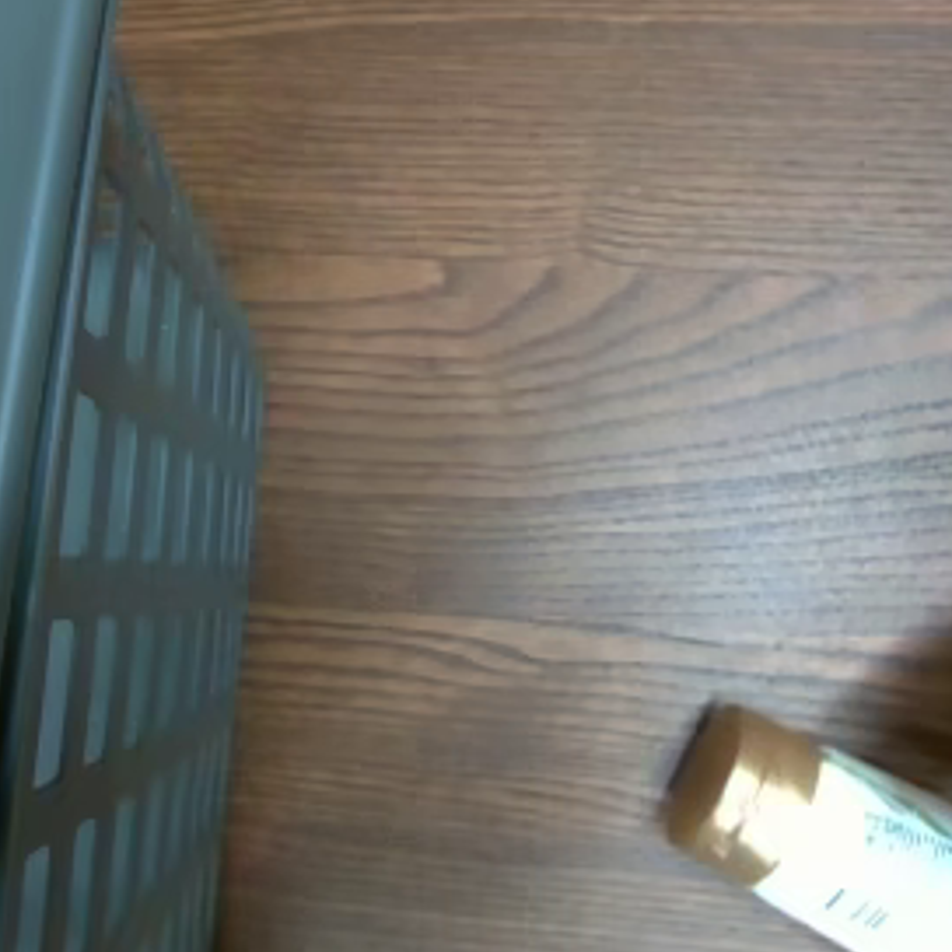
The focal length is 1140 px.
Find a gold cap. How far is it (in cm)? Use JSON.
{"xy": [740, 792], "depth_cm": 32.0}
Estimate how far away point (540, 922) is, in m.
0.367
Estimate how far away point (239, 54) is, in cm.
40.8
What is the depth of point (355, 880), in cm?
37.4
